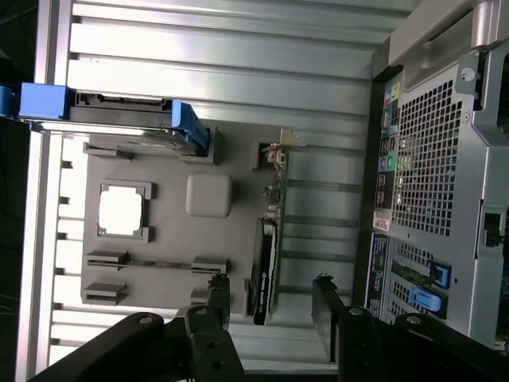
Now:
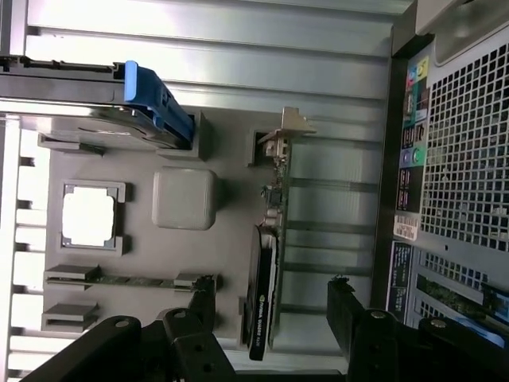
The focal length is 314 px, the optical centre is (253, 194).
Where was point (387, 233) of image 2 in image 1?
[368, 226]
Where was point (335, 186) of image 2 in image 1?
[325, 187]
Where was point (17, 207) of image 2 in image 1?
[59, 202]
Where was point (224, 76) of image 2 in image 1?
[233, 94]
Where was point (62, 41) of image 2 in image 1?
[97, 64]
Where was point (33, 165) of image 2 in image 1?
[71, 167]
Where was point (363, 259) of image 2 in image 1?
[347, 247]
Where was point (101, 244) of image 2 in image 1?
[130, 234]
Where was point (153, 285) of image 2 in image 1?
[174, 267]
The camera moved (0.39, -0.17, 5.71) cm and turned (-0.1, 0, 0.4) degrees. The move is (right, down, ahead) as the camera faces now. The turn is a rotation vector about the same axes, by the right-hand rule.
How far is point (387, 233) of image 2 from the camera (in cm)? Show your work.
Match in image 1: (368, 226)
Lens distortion: small
Without the rotation = (368, 226) rotated by (0.1, 0, -0.4) degrees = (368, 225)
Shift in x = 368 - 387 = -19 px
Pixels from centre = 368 - 253 = 115 px
Depth = (focal length * move right - pixels from centre * move ahead) / shift = (314 * 0.39 - 115 * 5.71) / (-19) = (122.46 - 656.65) / (-19) = -534.19 / (-19) = 28.1 cm
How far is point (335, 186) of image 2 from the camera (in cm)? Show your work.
Match in image 1: (325, 187)
Lens distortion: small
Without the rotation = (325, 187) rotated by (0.1, 0, -0.4) degrees = (325, 186)
Shift in x = 325 - 335 = -10 px
Pixels from centre = 325 - 253 = 72 px
Depth = (focal length * move right - pixels from centre * move ahead) / shift = (314 * 0.39 - 72 * 5.71) / (-10) = (122.46 - 411.12) / (-10) = -288.66 / (-10) = 28.9 cm
